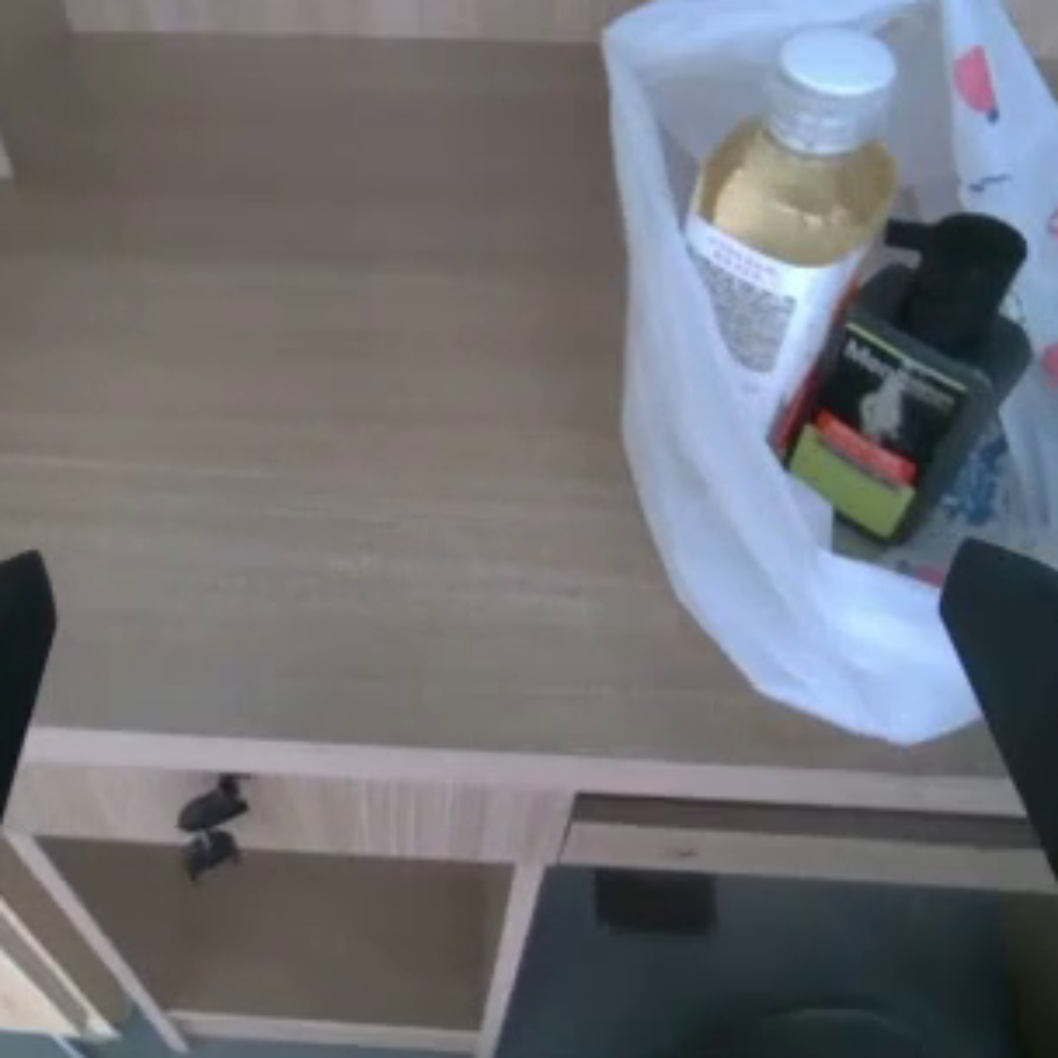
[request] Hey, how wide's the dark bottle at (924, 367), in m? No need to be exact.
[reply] Roughly 0.06 metres
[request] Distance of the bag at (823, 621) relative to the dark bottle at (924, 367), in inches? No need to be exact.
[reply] Roughly 4 inches
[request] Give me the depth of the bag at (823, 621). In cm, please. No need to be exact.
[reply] Roughly 36 centimetres
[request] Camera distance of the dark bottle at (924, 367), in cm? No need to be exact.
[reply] Roughly 40 centimetres
